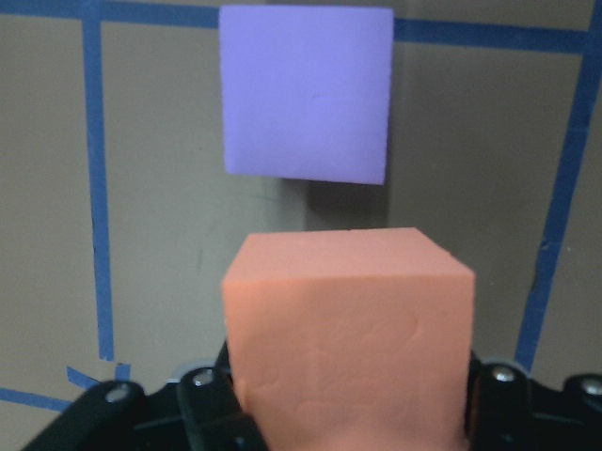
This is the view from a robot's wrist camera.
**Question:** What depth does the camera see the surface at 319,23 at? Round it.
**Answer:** 15 centimeters.

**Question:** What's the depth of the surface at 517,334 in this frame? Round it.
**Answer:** 23 centimeters.

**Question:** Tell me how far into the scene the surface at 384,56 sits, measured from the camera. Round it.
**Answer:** 15 centimeters.

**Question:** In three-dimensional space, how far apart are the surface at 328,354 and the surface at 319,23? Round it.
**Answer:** 11 centimeters.

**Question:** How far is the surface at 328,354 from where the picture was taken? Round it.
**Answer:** 11 centimeters.

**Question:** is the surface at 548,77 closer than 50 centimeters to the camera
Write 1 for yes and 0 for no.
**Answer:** 1

